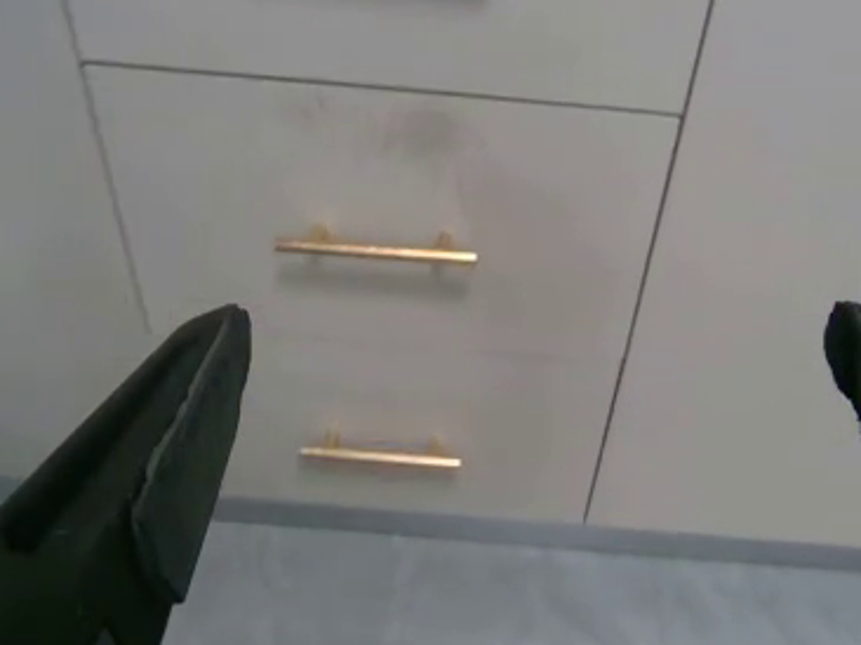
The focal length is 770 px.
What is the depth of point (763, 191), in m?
0.575
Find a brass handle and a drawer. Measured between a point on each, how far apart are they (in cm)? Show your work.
Brass handle: at (318, 245), depth: about 58.7 cm
Drawer: at (539, 12), depth: about 49.1 cm
Offset across the image: about 21.3 cm
Depth offset = 58.7 - 49.1 = 9.6 cm
Distance = sqrt(offset across the image^2 + depth offset^2) = sqrt(21.3^2 + 9.6^2) = 23.4 cm
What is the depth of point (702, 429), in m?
0.739
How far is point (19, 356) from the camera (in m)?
0.680
